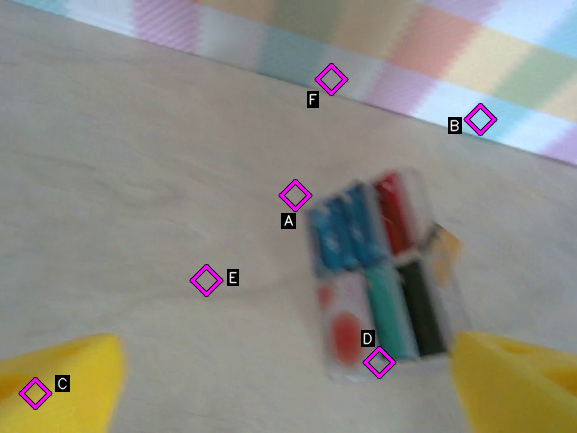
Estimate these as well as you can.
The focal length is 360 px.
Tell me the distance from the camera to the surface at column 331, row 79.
540 mm.
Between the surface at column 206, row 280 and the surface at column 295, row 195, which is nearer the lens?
The surface at column 206, row 280.
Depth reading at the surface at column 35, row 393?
63 mm.
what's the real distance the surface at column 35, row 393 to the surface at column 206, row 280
312 mm.
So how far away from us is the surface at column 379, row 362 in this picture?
316 mm.
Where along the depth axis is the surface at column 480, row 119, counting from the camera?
582 mm.
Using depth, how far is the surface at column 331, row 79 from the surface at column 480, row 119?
262 mm.
